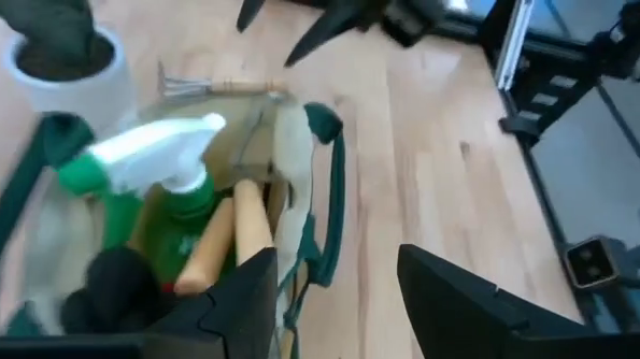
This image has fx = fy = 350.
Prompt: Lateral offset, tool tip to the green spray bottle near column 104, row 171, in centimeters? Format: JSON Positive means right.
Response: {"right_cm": -9.4}

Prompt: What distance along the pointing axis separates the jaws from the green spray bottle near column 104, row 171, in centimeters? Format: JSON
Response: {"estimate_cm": 4.4}

